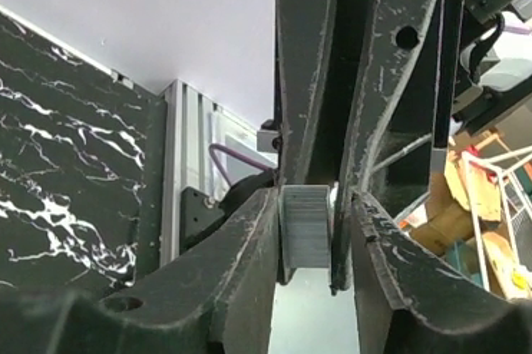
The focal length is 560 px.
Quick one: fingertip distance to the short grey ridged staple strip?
Around 0.9cm, I'd say.
